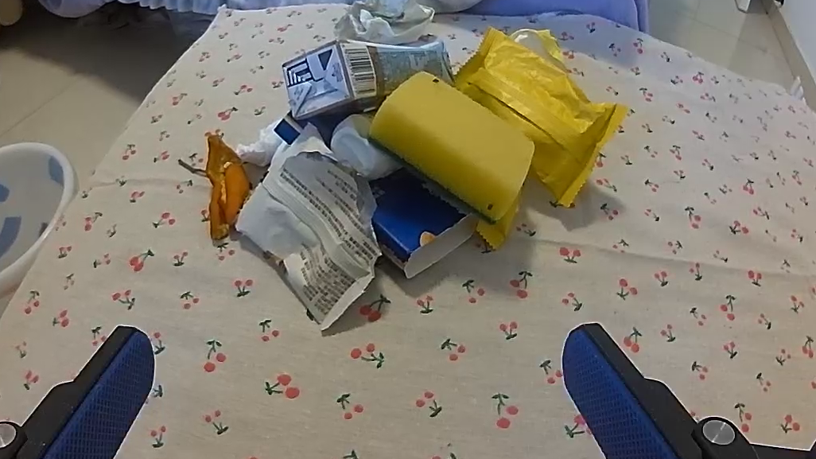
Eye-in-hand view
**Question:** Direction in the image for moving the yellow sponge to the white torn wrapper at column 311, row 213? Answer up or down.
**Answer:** down

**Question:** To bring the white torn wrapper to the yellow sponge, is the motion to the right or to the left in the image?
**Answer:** right

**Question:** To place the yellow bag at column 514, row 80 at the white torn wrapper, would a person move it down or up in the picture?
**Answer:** down

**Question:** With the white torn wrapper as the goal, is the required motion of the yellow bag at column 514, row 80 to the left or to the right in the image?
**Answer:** left

